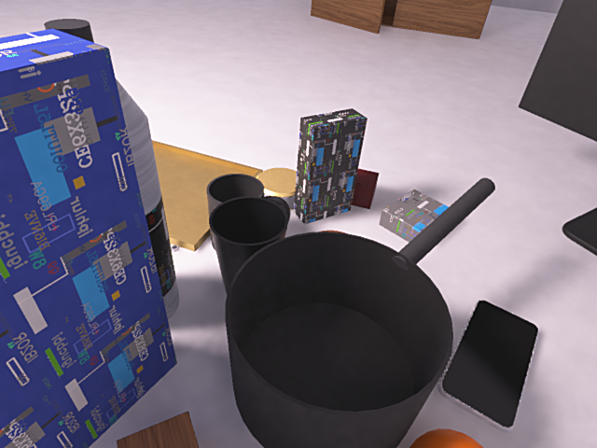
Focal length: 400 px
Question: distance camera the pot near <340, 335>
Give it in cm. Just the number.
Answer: 46.7

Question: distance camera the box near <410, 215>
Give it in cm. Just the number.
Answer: 61.4

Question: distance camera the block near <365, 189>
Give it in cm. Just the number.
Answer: 64.9

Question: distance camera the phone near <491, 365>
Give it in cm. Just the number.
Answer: 44.5

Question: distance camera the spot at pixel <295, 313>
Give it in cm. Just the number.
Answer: 48.8

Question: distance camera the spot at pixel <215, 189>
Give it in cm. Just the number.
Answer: 55.2

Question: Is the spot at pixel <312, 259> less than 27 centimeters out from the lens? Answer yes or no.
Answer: No

